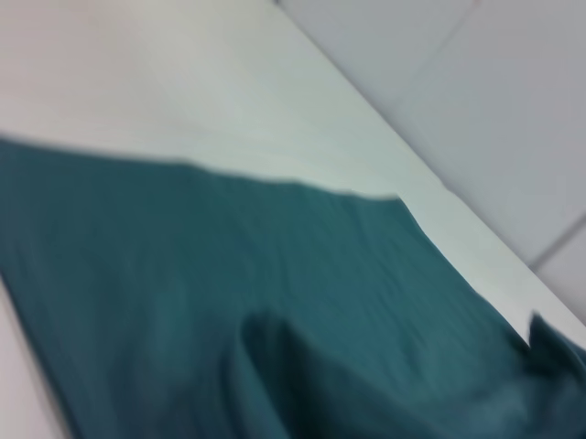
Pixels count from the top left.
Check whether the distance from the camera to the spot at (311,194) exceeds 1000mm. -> Nope
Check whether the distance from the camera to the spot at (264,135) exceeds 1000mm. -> Nope
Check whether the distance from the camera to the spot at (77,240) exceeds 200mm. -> Yep
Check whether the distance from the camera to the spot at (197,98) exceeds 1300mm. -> Nope
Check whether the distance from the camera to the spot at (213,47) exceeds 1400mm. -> Nope
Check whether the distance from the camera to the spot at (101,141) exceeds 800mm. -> Nope
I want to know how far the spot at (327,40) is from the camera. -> 1186mm
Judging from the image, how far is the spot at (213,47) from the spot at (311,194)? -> 297mm
